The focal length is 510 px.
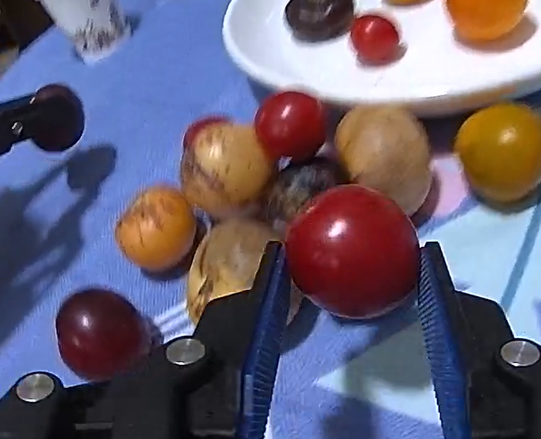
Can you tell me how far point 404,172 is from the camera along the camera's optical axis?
0.175 m

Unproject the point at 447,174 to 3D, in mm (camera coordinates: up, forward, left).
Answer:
(18, 204, -74)

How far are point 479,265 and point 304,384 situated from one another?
0.249 ft

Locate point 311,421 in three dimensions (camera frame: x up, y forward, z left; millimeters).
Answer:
(-69, 164, -12)

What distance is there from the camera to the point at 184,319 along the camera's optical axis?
0.213 meters

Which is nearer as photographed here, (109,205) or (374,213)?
(374,213)

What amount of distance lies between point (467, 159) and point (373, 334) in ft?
0.238

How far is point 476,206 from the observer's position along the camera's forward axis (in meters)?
0.189

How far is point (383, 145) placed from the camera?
17.6 centimetres

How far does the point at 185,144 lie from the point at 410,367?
149 mm

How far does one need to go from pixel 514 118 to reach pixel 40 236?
0.265m

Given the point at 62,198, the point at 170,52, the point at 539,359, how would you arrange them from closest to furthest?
the point at 539,359 < the point at 62,198 < the point at 170,52

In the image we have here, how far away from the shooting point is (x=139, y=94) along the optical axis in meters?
0.353

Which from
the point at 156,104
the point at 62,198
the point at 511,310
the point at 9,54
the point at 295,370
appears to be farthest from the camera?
the point at 9,54

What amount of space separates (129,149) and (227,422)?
0.860 feet

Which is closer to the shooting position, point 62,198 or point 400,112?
point 400,112

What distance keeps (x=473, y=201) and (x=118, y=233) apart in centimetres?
15.3

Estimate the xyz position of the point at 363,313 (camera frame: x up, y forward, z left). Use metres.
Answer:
(-0.023, 0.123, -0.022)

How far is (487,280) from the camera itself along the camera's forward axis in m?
0.168

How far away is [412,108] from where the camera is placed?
19.6 centimetres

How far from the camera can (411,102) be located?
18.7 cm

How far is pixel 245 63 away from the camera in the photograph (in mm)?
244

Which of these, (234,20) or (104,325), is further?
(234,20)
